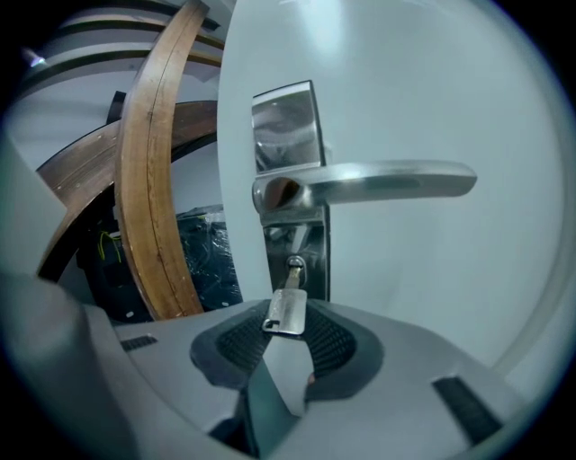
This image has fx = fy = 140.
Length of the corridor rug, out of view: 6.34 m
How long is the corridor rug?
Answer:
6.34 m
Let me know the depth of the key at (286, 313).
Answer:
3.7 inches.
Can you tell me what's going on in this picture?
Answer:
A gripper is holding a key at the lock of a white door, just below a silvery lever handle.
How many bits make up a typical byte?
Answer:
Eight bits
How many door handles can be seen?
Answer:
Just one
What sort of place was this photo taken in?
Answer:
It looks like an indoor space by a white door, with curved wooden beams off to the left.
